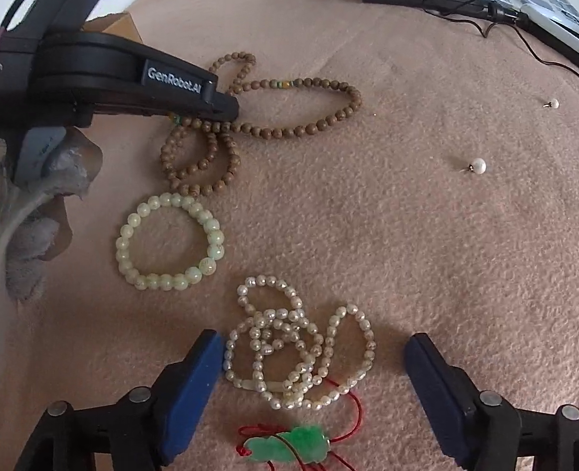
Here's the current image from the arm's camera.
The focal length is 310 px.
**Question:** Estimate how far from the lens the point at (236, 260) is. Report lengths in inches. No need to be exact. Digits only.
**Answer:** 5

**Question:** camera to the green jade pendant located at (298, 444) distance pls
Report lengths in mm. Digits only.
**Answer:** 92

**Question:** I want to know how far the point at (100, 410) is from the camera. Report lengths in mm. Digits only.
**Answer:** 66

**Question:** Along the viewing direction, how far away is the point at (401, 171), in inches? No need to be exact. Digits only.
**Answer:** 6

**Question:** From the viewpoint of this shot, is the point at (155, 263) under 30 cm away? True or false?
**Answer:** True.

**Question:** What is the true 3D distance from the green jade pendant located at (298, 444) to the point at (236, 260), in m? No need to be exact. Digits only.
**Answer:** 0.08

